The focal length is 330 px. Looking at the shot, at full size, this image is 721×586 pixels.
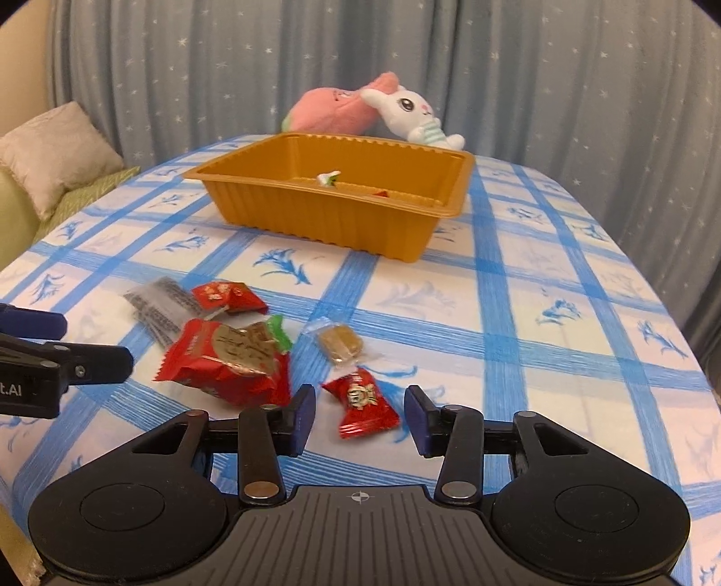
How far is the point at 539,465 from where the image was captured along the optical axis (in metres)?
0.059

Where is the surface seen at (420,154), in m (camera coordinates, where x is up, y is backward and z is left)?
(0.195, -0.381, -0.075)

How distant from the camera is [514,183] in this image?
53.8cm

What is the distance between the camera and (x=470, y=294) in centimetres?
25.6

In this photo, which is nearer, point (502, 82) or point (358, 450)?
point (358, 450)

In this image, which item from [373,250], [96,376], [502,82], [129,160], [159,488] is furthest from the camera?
[129,160]

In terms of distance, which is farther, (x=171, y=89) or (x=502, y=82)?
(x=171, y=89)

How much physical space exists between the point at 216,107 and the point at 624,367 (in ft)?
3.571

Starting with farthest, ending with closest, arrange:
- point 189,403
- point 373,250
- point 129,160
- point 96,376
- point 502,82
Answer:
point 129,160 → point 502,82 → point 373,250 → point 189,403 → point 96,376

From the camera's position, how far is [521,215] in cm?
40.3

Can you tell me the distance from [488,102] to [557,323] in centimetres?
64.3

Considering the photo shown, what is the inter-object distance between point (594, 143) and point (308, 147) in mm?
726

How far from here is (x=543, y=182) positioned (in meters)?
0.588

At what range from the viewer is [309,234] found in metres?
0.306

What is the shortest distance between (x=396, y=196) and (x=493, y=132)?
467mm

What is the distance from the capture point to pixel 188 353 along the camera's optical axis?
14.4 centimetres

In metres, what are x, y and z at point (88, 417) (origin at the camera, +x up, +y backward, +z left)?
(-0.061, -0.142, 0.158)

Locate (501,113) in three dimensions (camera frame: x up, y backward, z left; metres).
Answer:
(0.473, -0.649, -0.337)

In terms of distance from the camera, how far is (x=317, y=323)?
0.220 m

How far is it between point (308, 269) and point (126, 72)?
1.191 meters

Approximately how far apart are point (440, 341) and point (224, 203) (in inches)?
9.90

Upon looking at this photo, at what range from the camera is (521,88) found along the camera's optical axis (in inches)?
24.56
